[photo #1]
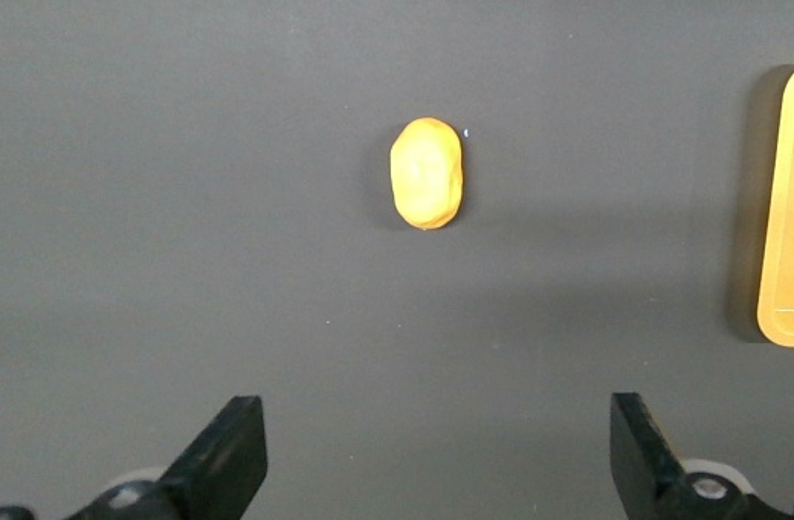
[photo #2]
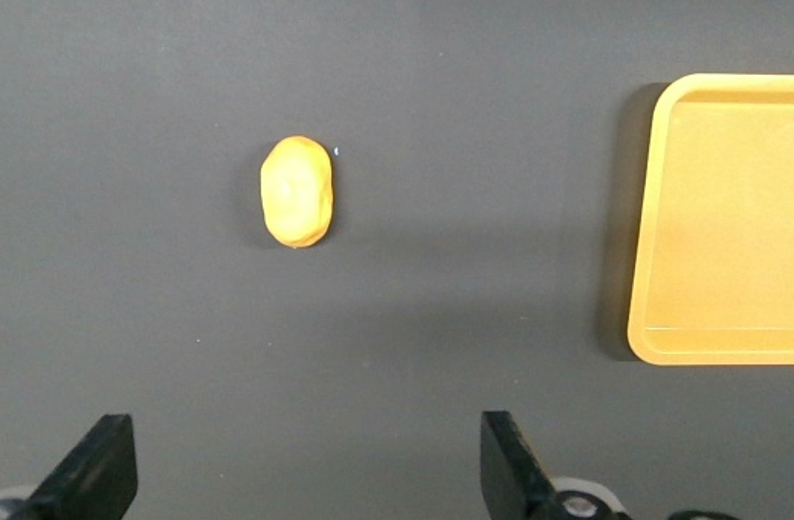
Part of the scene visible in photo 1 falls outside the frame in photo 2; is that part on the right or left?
left
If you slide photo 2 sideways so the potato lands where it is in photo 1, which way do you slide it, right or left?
right
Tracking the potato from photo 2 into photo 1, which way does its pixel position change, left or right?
right
